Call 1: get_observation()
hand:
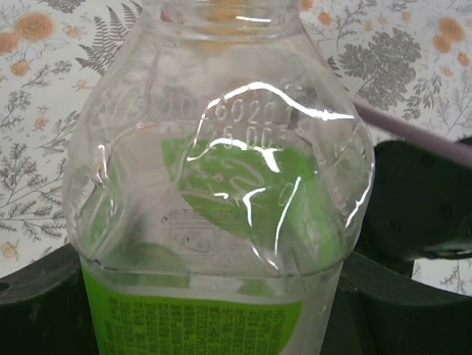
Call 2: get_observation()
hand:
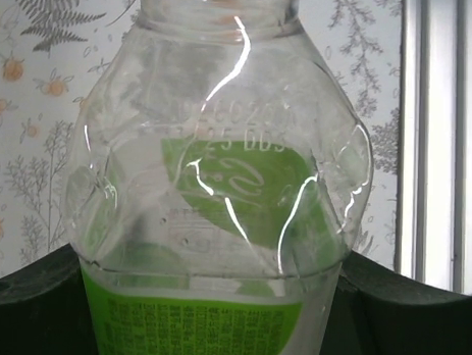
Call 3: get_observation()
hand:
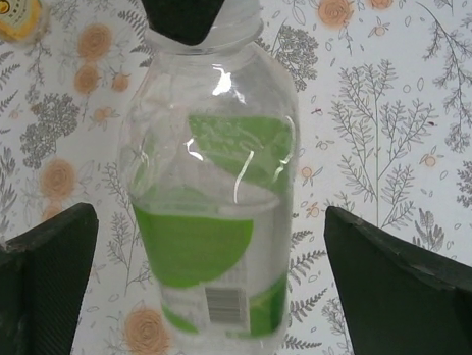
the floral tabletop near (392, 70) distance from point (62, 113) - 31.7 centimeters.
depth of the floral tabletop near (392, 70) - 34.2 centimeters.
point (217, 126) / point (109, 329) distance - 32.0 centimeters.
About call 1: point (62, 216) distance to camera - 37.2 centimeters.
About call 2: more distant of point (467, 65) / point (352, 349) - Point (467, 65).
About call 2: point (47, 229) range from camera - 32.8 centimeters.
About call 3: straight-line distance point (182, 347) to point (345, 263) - 26.4 centimeters.
